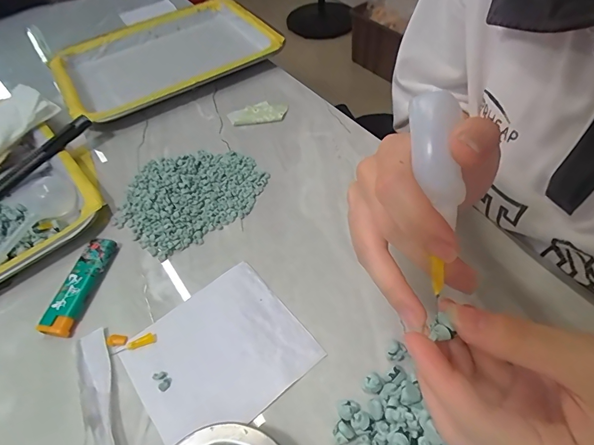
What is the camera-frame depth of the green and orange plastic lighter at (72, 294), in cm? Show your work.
Edge pixels: (107, 239), (50, 335)
Actual span parallel to the image plane ≈ 8.6 cm
Span in pixels = sqrt((107 - 50)^2 + (335 - 239)^2) = 112 px
Focal length ≈ 380 px
Depth = focal length * actual span / span in pixels = 380 * 8.6 / 112 = 29.2 cm
